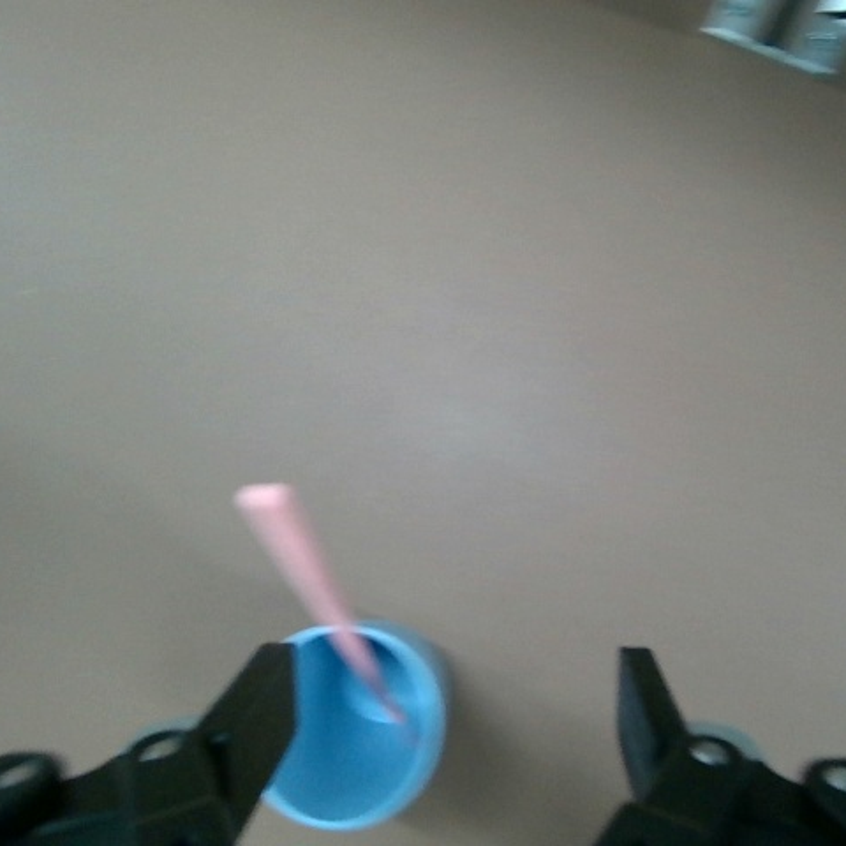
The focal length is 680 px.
Question: sideways and vertical correction to aim the gripper at the cup at <353, 749>? Round it.
Answer: left by 6 centimetres, then down by 12 centimetres

Question: What forward advance puts the fingertips level with the cup at <353, 749>? Round it.
Answer: 15 centimetres

